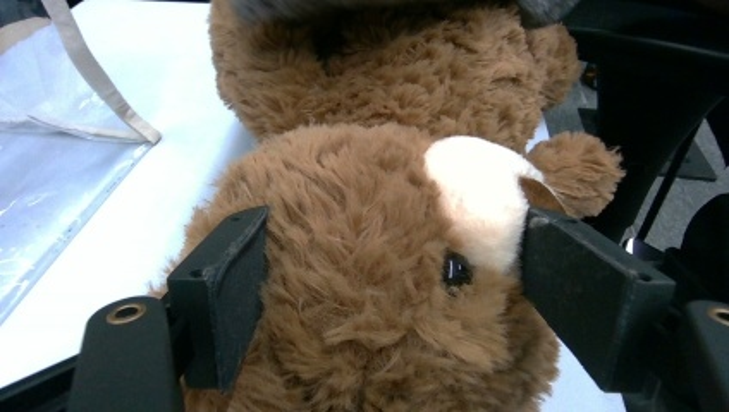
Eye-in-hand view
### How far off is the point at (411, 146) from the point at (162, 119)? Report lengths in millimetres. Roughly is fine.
258 mm

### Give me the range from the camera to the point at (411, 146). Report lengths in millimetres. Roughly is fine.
103 mm

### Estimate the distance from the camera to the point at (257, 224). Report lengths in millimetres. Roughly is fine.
84 mm

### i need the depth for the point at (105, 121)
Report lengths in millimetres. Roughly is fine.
279 mm

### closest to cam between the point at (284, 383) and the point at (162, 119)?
The point at (284, 383)

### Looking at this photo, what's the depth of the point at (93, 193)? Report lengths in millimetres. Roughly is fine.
241 mm

